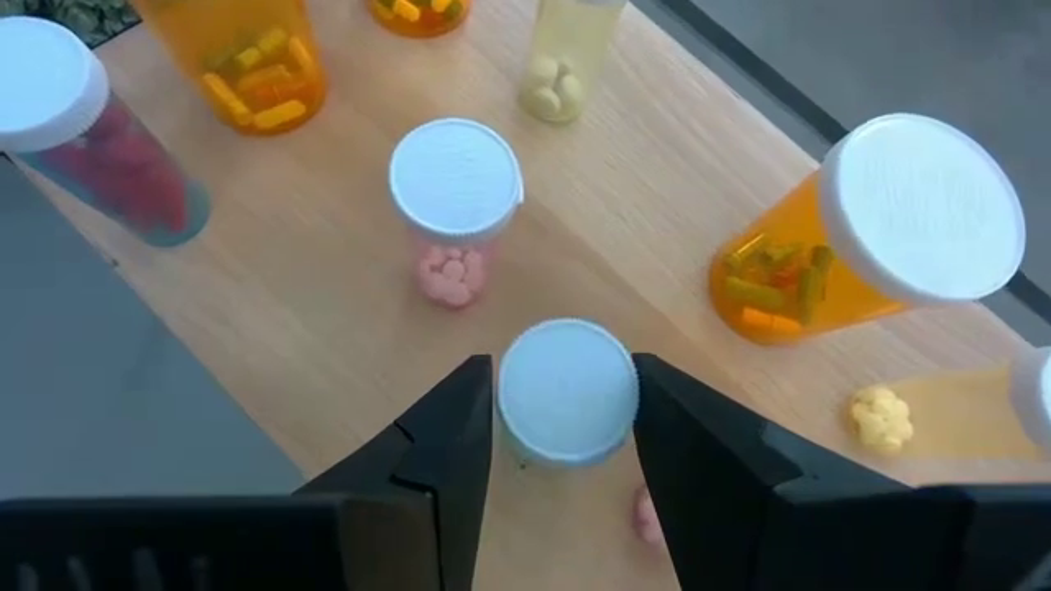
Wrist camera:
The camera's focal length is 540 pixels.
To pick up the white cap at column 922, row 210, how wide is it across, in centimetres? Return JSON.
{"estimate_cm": 4.5}
